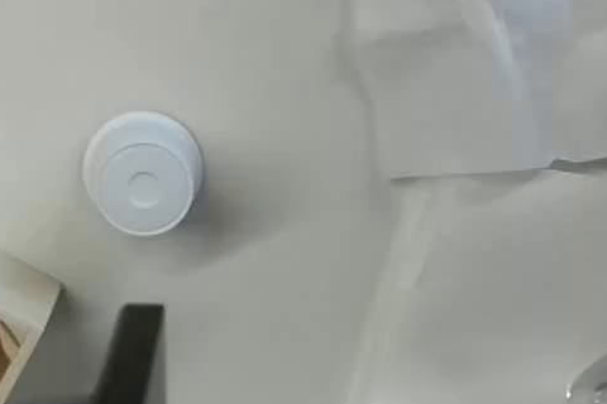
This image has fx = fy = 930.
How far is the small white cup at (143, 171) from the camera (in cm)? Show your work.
Real span ≈ 4.8 cm
Edge pixels: (100, 215), (186, 129)
Span in pixels = √((186 - 100)² + (215 - 129)²) = 122 px
Distance = focal length × real span / span in pixels = 930 × 4.8 / 122 = 36.6 cm
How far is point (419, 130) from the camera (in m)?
0.382
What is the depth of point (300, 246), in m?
0.408
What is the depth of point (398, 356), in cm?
41.8
